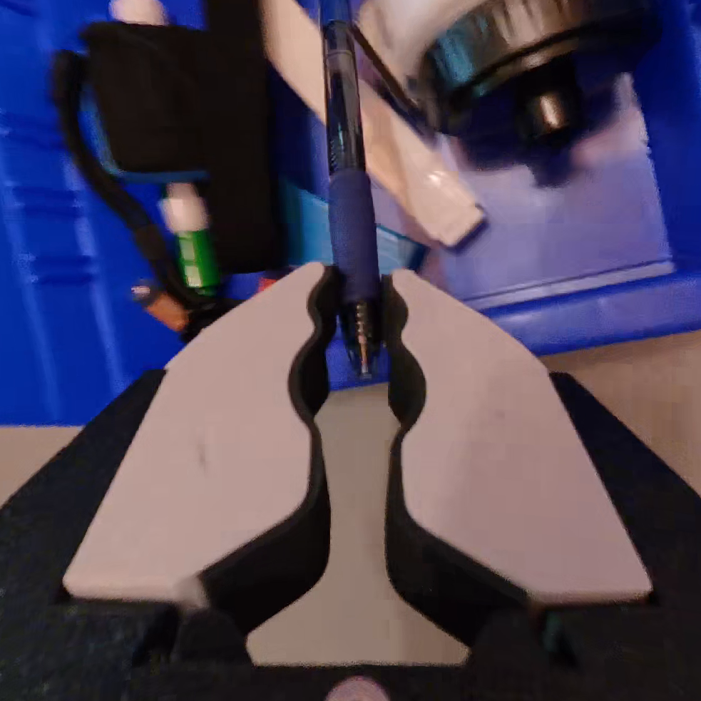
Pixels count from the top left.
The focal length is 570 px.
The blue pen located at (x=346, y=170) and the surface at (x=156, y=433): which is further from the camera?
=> The blue pen located at (x=346, y=170).
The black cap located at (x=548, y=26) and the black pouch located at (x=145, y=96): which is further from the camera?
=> The black pouch.
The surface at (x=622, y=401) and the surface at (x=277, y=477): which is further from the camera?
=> The surface at (x=622, y=401).
